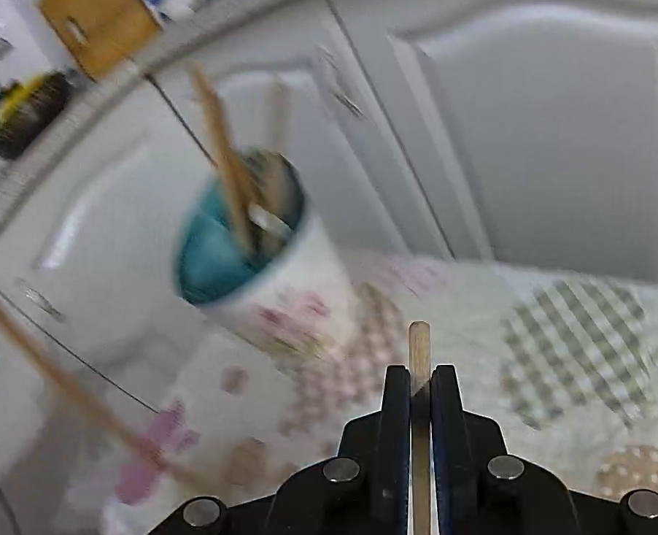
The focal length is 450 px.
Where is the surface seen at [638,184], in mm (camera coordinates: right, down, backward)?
(360, -100, -432)

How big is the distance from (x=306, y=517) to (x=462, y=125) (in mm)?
527

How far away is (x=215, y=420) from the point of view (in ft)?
1.261

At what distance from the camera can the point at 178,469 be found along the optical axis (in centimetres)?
36.7

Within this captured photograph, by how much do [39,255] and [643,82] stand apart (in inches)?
34.65

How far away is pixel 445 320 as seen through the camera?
1.079 feet

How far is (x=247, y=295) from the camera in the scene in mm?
289

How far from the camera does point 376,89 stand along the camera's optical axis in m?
0.543

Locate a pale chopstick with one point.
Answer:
(422, 479)

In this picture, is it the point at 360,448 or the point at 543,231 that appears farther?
the point at 543,231

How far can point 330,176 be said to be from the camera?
29.36 inches

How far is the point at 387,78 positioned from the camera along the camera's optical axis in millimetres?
517

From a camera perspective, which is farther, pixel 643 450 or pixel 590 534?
pixel 643 450

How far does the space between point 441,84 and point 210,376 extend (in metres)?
0.408

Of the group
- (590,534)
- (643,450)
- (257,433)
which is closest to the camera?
(590,534)

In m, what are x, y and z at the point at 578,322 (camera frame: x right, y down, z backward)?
(0.166, 0.038, -0.266)

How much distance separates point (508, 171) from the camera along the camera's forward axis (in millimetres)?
537

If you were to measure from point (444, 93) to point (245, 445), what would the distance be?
1.419 ft
